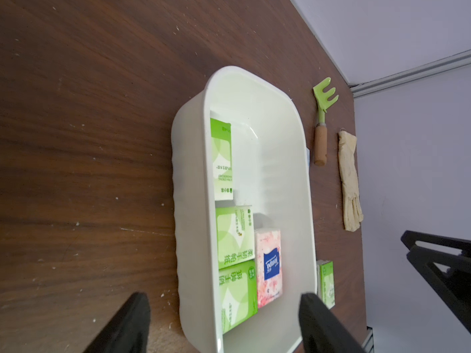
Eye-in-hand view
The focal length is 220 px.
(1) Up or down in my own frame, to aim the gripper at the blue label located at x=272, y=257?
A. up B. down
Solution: B. down
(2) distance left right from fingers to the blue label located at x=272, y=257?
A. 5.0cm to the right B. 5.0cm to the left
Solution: A. 5.0cm to the right
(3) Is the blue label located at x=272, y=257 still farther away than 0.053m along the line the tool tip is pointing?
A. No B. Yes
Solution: B. Yes
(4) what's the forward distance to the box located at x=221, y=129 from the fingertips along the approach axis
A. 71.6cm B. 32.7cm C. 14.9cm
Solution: C. 14.9cm
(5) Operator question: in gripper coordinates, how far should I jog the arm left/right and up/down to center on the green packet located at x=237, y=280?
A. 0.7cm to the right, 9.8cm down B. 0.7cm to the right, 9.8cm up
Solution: A. 0.7cm to the right, 9.8cm down
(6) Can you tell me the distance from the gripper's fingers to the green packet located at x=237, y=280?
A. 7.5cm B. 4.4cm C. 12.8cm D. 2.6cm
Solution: C. 12.8cm
